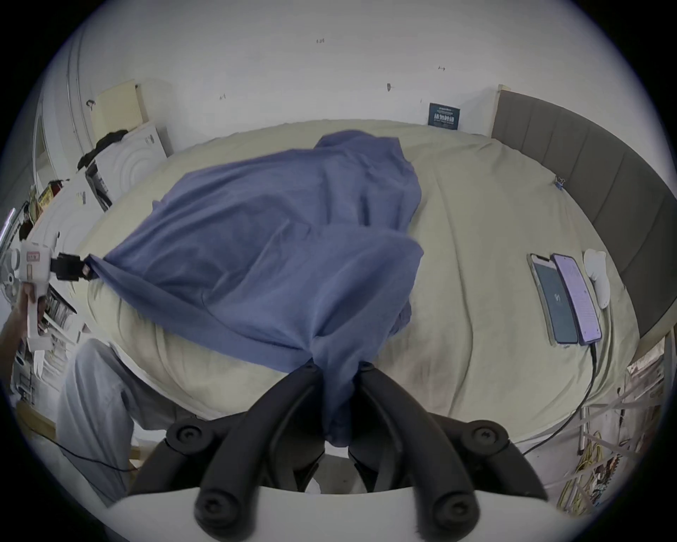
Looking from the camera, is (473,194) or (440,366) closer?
(440,366)

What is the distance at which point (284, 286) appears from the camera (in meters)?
0.175

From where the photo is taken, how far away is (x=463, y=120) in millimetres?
748

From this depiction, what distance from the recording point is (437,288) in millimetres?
194

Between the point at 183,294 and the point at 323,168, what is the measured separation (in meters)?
0.285

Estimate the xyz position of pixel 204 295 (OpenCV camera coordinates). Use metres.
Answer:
(-0.147, 0.027, 0.187)

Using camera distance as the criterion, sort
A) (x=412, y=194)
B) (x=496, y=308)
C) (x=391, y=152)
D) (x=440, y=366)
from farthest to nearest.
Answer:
(x=391, y=152), (x=412, y=194), (x=496, y=308), (x=440, y=366)

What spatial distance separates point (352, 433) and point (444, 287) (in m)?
0.167

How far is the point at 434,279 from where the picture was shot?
200 millimetres

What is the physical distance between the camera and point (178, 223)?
0.817 ft

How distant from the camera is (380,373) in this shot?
8.6 centimetres

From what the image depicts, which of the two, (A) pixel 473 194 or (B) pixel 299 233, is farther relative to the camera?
(A) pixel 473 194

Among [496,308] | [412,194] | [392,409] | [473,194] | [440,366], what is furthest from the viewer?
[473,194]

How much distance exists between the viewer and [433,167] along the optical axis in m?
0.365

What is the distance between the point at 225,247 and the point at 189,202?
0.161 m

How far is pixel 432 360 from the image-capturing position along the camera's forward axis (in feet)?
0.496

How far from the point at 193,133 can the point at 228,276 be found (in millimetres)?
1552

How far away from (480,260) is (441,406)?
0.587 ft

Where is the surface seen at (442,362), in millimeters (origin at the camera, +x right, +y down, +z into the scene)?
(91, 80, 148)

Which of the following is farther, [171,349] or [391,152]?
[391,152]

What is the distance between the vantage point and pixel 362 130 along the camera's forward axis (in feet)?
1.950

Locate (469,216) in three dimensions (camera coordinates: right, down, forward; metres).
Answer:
(0.207, -0.087, 0.266)

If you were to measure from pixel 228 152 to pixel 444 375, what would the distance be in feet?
2.694
